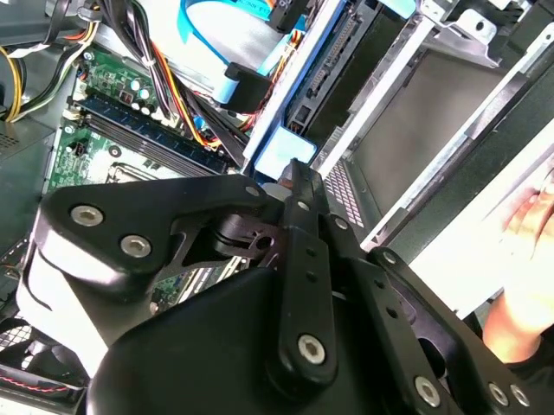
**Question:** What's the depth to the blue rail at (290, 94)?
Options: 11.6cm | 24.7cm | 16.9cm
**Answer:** 16.9cm

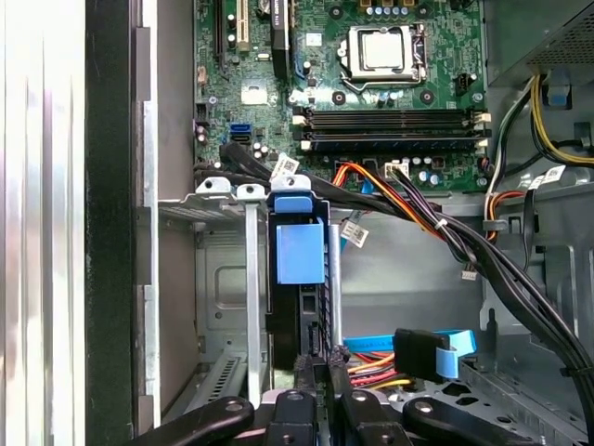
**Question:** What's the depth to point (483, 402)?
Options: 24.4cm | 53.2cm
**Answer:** 24.4cm

